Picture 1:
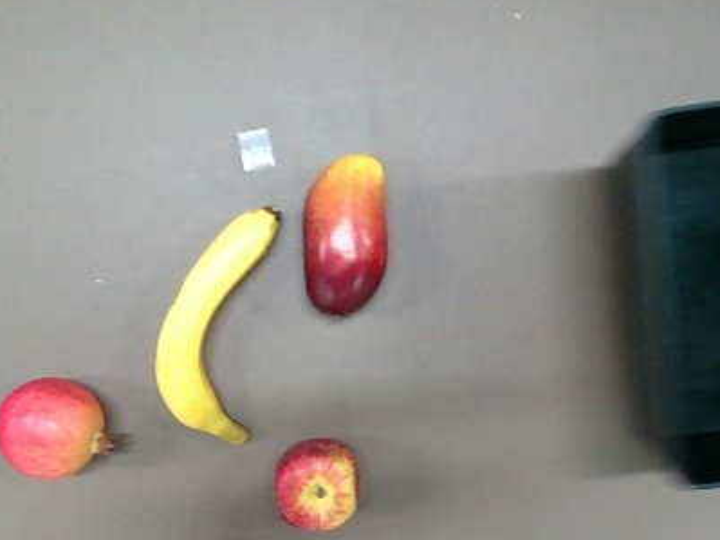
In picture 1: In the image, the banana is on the left.
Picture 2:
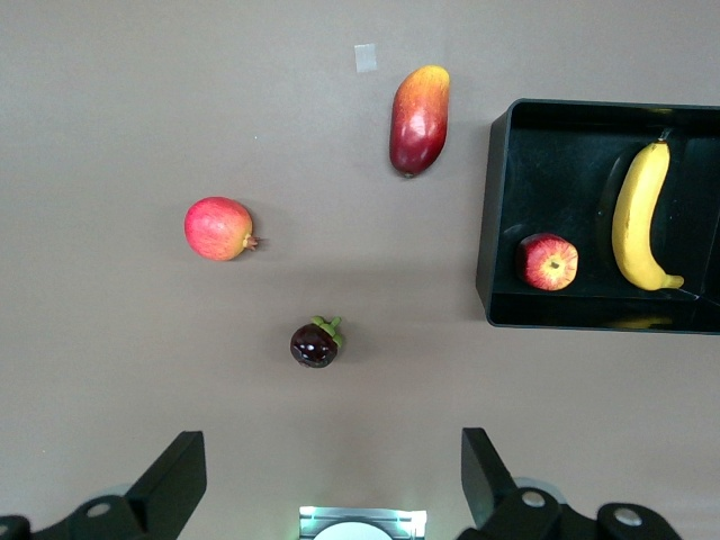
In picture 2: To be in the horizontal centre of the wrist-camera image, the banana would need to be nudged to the left.
